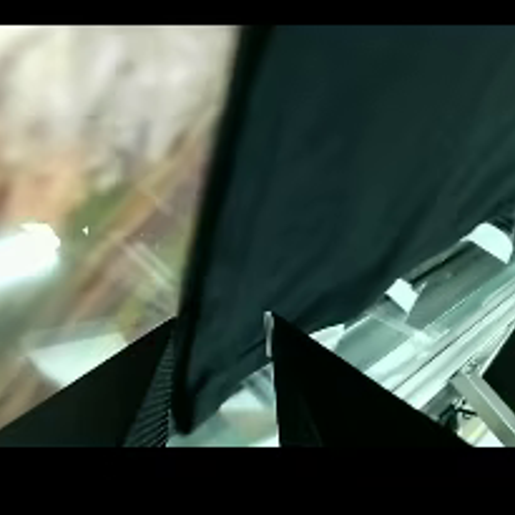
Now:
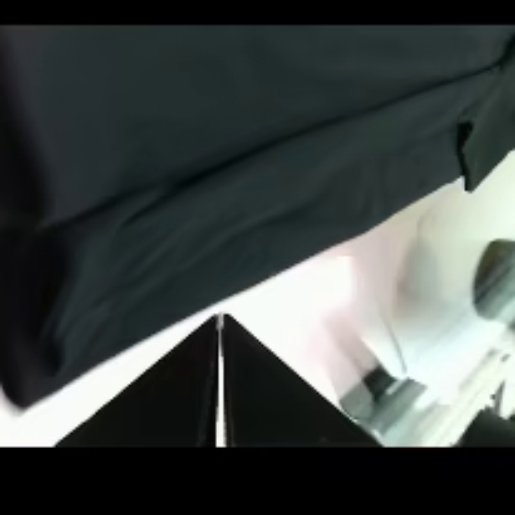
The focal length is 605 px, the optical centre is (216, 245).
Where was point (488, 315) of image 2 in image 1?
out of view
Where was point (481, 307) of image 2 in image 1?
out of view
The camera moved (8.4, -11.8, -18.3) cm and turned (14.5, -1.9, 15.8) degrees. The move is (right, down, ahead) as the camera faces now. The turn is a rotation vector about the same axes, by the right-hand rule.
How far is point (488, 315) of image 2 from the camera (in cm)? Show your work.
In image 1: out of view, so can't triangulate
Depth ≈ 84.9 cm
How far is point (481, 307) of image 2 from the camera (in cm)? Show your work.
In image 1: out of view, so can't triangulate
Depth ≈ 82.8 cm
